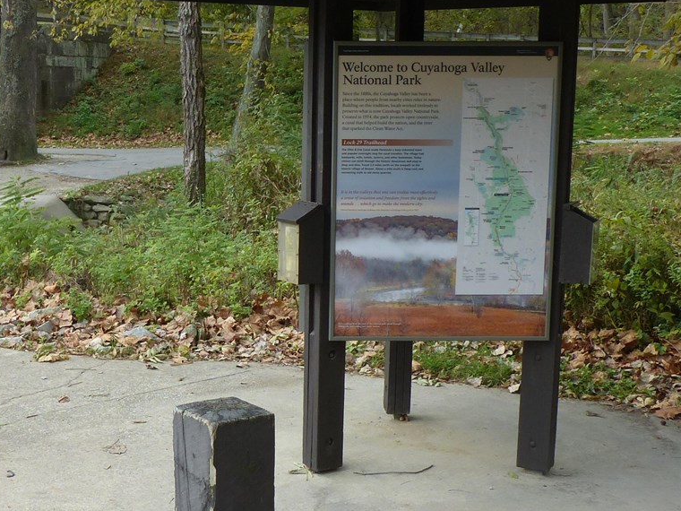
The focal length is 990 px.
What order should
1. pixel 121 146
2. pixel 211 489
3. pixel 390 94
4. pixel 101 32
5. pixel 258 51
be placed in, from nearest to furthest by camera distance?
pixel 211 489
pixel 390 94
pixel 258 51
pixel 121 146
pixel 101 32

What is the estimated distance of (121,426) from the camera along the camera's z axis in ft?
18.8

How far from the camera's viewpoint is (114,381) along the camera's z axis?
6.65 metres

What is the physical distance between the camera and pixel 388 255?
4.90 metres

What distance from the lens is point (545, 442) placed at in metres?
5.13

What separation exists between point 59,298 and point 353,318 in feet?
15.1

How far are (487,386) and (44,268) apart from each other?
477 centimetres

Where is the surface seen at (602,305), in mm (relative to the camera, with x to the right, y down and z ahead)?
(1890, 355, 7476)

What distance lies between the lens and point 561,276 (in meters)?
4.96

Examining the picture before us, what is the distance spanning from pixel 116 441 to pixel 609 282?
3.73 meters

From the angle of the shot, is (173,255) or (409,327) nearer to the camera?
(409,327)

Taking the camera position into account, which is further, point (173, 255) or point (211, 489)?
point (173, 255)

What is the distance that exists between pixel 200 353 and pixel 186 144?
27.0ft

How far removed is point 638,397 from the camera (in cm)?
664

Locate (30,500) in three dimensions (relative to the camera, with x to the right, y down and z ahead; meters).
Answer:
(-1.46, 1.16, 4.61)

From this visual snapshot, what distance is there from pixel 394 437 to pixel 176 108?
31.0 metres

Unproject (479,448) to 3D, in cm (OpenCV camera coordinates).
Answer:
(75, 105, 557)

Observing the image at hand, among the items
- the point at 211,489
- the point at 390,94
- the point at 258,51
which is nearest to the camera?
the point at 211,489

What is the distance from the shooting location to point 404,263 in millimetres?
4918

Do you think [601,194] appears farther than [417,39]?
Yes

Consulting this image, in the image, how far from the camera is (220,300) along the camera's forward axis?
850 centimetres

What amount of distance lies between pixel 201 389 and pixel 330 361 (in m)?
1.77

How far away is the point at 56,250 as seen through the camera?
9873 millimetres
